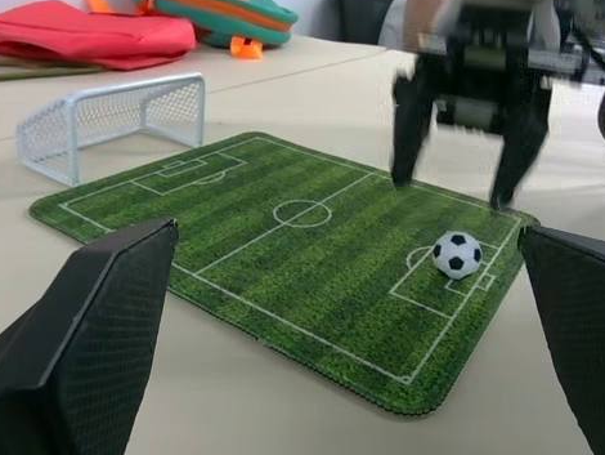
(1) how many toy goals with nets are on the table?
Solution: There is one toy goal.
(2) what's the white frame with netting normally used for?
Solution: It's a goal that players try to get the ball into to score.
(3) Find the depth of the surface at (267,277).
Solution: Maybe 22.7 cm.
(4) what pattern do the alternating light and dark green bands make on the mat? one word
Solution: Stripes
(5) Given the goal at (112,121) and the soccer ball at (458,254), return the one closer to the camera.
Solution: The soccer ball is in front.
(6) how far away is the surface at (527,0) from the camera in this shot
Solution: Its depth is about 22.8 cm.
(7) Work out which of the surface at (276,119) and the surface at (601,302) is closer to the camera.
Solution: The surface at (601,302) is nearer.
